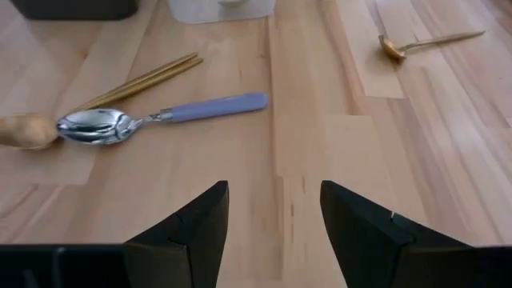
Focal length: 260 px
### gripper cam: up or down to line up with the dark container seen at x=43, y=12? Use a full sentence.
To point right at the dark container seen at x=43, y=12, the image-frame shift for the gripper is up.

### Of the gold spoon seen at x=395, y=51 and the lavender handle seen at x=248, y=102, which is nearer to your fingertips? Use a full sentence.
Out of the gold spoon seen at x=395, y=51 and the lavender handle, the TCP is closer to the lavender handle.

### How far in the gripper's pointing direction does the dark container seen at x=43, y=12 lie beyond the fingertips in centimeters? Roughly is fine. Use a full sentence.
Ignoring sideways offset, the dark container seen at x=43, y=12 is ahead of the fingertips along the gripper's pointing direction by 21cm.

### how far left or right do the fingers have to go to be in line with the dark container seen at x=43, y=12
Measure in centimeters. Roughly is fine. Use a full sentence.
Lining my fingers up with the dark container seen at x=43, y=12 takes a sideways move of 24cm to the left.

